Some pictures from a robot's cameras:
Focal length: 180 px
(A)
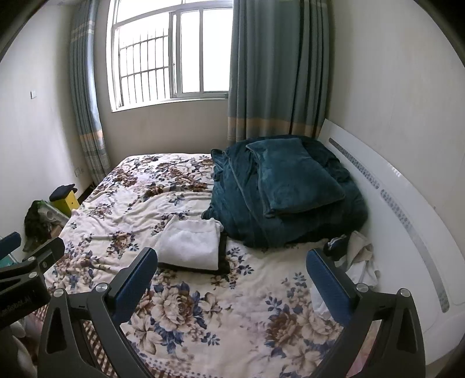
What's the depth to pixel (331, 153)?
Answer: 113.5 centimeters from the camera.
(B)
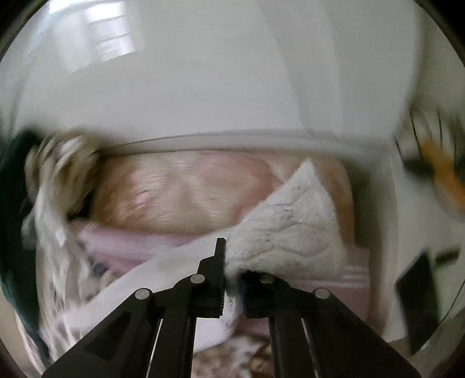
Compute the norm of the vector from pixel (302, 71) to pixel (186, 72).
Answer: Estimated: 12.1 centimeters.
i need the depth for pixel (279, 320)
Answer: Pixel (279, 320) sits about 5.0 centimeters away.
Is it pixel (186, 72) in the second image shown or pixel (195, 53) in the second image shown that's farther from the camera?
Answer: It's pixel (186, 72) in the second image shown.
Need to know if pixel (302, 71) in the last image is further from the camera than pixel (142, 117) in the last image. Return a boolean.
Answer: False
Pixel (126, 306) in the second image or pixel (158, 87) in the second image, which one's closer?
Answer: That would be pixel (126, 306) in the second image.
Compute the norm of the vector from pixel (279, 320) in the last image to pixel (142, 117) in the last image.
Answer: About 27.8 centimeters.
